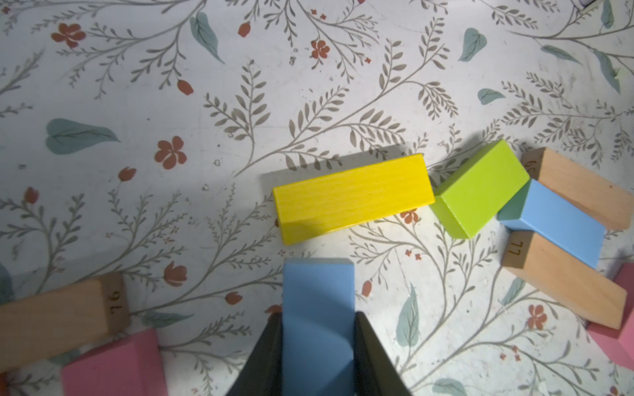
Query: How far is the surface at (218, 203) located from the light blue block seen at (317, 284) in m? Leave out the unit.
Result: 0.070
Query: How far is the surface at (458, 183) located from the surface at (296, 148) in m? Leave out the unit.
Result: 0.098
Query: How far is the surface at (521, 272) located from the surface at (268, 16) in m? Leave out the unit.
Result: 0.218
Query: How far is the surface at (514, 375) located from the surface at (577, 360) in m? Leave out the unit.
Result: 0.050
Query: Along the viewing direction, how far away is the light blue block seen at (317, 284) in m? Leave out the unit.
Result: 0.088
